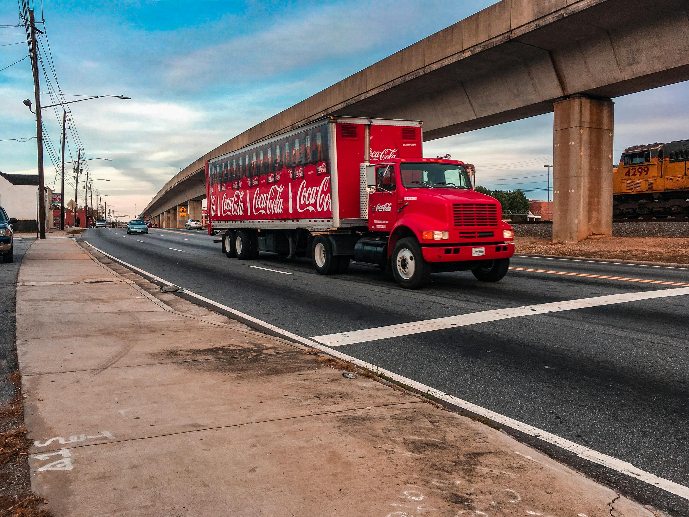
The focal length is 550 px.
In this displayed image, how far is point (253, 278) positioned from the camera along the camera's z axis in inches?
529

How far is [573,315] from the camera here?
26.6 ft

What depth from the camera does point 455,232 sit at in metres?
10.6

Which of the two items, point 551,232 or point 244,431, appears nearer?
point 244,431

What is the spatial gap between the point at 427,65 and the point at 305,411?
2017 cm

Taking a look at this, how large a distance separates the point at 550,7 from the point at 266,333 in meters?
14.7

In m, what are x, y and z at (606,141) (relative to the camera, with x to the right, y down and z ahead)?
(9.63, -4.30, 20.03)

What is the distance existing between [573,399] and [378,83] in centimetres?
2246

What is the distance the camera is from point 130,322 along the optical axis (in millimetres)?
7551

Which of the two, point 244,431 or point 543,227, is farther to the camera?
point 543,227

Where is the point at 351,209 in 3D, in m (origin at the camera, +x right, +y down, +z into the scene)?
(0.17, -1.20, 13.30)

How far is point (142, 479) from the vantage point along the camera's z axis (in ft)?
9.85

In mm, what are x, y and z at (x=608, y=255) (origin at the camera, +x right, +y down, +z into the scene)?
(8440, -106, 17438)

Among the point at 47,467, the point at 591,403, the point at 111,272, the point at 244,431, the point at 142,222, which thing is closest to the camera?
the point at 47,467

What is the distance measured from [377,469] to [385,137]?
11.2 meters

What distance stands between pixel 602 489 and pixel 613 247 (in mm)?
17234

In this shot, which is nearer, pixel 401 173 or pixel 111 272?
pixel 401 173

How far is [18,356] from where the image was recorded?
221 inches

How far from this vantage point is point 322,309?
9.05 metres

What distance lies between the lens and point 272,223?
650 inches

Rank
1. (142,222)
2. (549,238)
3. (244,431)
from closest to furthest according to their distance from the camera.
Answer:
(244,431), (549,238), (142,222)

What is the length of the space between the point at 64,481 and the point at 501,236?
9.61m

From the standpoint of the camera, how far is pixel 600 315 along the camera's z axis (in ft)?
26.3
